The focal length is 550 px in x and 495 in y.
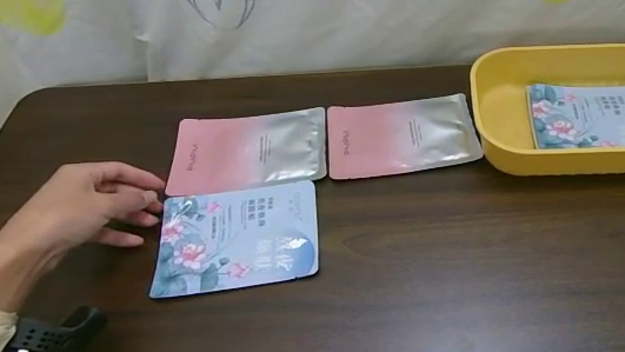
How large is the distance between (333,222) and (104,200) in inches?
7.96

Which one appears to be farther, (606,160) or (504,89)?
(504,89)

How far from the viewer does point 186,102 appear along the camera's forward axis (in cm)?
70.8

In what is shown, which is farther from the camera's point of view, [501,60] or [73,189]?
[501,60]

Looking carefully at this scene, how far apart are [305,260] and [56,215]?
0.206 metres

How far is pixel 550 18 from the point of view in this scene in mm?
624

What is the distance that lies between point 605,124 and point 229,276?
41.6 cm

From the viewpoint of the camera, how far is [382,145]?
1.976 feet

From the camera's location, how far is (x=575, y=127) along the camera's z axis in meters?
0.556

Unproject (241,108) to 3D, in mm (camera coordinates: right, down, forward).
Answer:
(-83, -90, 681)

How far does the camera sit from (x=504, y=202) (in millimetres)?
543

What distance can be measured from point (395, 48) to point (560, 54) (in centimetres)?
20.4

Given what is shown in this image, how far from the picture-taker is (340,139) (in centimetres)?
62.3

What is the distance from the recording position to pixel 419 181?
578 millimetres

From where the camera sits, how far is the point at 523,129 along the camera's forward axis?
0.572 metres

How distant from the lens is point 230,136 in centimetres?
65.5

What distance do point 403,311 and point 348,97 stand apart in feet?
1.052

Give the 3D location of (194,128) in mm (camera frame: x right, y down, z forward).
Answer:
(-132, -62, 671)

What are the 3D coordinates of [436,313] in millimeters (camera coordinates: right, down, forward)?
(106, 130, 485)

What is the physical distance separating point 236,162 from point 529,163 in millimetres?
312
